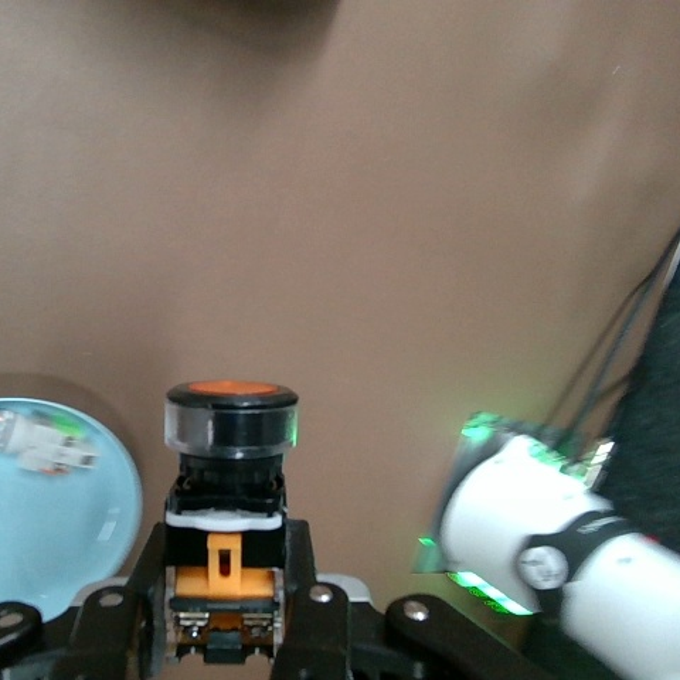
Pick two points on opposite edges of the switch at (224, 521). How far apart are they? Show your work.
True size ≈ 2.8 cm
Edge pixels: (166, 521), (284, 521)
Size in pixels = 284 - 166 = 118 px
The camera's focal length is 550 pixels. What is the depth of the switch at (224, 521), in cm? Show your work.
Depth = focal length · true size / size in pixels = 550 · 2.8 / 118 = 13.1 cm
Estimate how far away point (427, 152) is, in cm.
47.0
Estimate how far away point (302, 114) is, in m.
0.411
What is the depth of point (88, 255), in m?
0.371
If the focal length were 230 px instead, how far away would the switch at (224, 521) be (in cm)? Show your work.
Depth = focal length · true size / size in pixels = 230 · 2.8 / 118 = 5.5 cm
